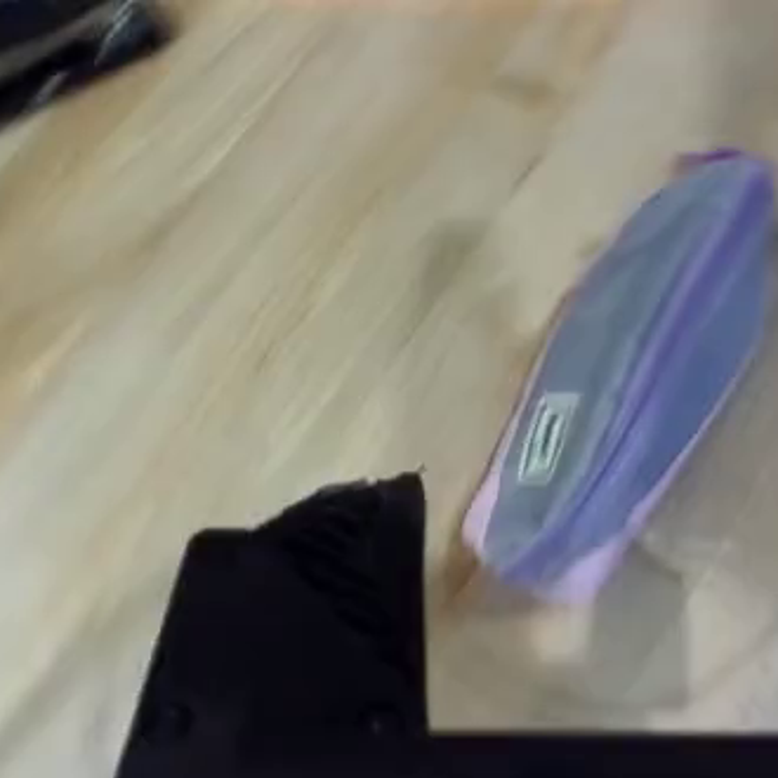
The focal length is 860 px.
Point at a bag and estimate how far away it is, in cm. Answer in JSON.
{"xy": [656, 331], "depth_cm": 34.9}
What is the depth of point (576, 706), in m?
0.398
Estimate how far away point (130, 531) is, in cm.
40.6
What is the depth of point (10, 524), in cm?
40.4
